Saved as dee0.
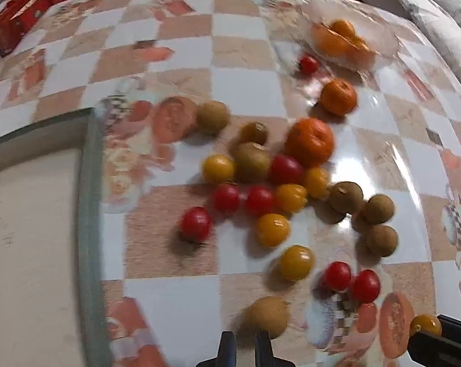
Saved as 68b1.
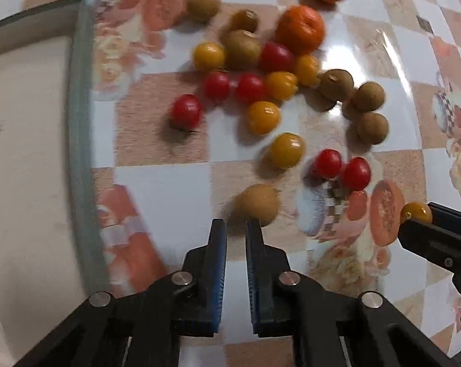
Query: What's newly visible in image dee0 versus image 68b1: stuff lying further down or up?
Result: up
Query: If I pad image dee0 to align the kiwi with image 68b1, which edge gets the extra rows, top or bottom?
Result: bottom
